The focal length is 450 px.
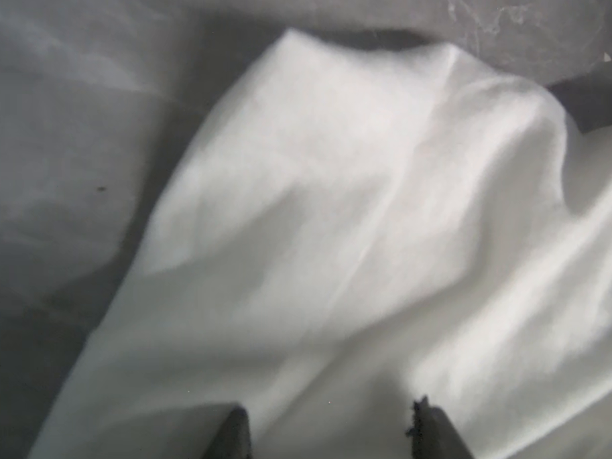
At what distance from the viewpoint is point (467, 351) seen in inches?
4.05

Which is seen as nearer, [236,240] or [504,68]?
[236,240]

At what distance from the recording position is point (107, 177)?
0.09m

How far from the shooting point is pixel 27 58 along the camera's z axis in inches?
3.18

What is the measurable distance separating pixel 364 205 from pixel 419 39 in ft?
0.18

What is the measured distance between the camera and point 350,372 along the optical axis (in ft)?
0.33

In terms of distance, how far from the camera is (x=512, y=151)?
0.11 meters

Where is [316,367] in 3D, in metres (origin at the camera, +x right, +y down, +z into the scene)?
(0.002, 0.027, 0.100)

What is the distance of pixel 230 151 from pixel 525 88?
84 mm

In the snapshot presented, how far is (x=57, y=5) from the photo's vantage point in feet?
0.27

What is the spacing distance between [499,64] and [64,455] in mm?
149

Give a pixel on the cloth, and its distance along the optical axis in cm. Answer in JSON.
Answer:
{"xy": [487, 226], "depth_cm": 11.0}

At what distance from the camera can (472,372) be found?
10.4 centimetres

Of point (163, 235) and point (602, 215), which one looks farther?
point (602, 215)

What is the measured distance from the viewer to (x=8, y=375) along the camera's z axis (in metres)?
0.08

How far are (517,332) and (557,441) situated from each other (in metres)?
0.03

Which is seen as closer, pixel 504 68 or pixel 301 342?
pixel 301 342

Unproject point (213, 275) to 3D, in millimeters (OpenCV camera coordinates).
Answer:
(-18, 8, 92)
